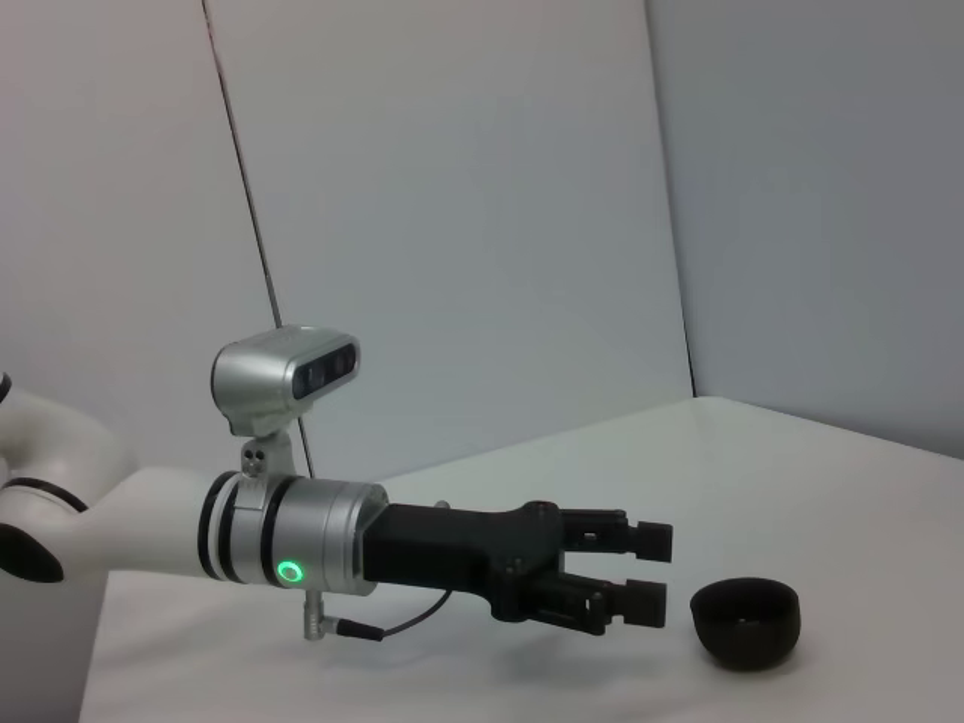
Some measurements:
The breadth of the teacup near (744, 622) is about 4.8 cm.
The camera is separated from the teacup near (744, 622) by 42.8 cm.
